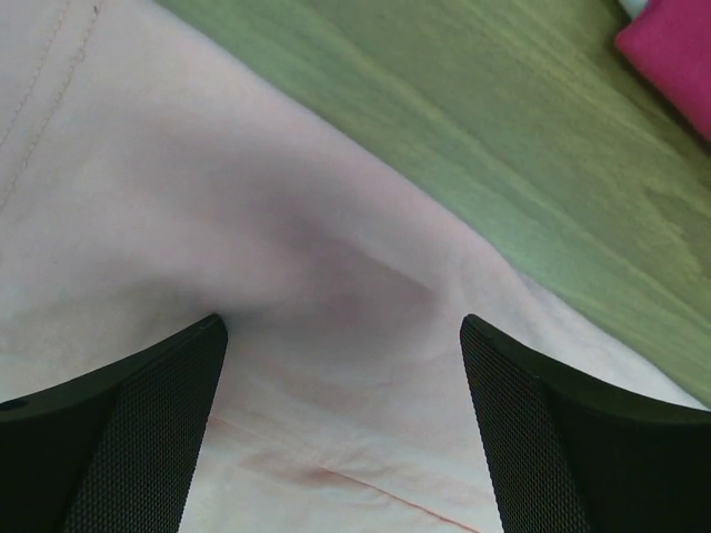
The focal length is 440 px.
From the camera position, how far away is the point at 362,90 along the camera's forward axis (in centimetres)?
14.5

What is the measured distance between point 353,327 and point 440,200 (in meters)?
0.057

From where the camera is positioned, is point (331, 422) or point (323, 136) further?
point (331, 422)

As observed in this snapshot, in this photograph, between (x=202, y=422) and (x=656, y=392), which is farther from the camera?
(x=656, y=392)

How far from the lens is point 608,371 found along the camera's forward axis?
19.6 cm

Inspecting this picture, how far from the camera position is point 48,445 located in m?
0.067

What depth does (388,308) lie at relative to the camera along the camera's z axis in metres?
0.165

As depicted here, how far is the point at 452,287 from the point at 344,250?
0.045 metres

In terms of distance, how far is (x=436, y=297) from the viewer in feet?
0.552

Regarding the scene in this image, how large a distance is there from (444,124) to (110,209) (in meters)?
0.115

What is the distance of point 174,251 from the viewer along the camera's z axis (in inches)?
5.66

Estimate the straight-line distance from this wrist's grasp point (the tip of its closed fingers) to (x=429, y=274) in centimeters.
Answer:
4.1

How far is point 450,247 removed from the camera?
165 mm

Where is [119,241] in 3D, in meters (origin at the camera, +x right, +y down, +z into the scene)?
(-0.077, -0.010, 0.139)

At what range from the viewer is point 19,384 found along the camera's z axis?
14.3 cm

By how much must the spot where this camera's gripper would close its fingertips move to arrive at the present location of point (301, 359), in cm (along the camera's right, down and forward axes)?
(-1.5, 1.4, 1.3)

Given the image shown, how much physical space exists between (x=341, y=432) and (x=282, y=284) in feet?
0.215

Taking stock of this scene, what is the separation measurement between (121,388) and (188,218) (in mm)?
70

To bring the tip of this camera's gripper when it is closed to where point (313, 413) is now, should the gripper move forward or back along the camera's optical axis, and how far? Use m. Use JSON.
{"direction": "forward", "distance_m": 0.019}

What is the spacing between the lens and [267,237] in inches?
5.88

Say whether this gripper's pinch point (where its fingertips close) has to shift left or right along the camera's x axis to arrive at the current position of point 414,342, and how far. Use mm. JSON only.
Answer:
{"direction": "right", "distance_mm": 29}

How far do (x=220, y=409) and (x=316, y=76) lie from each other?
122 mm

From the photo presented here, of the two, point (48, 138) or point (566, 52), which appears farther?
point (566, 52)

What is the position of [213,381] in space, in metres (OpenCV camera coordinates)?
(-0.046, 0.035, 0.138)

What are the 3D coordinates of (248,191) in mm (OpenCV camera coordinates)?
(-37, -27, 144)

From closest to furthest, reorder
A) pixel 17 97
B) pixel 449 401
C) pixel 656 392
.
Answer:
pixel 17 97, pixel 449 401, pixel 656 392

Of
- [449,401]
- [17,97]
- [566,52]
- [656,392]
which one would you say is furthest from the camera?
[656,392]
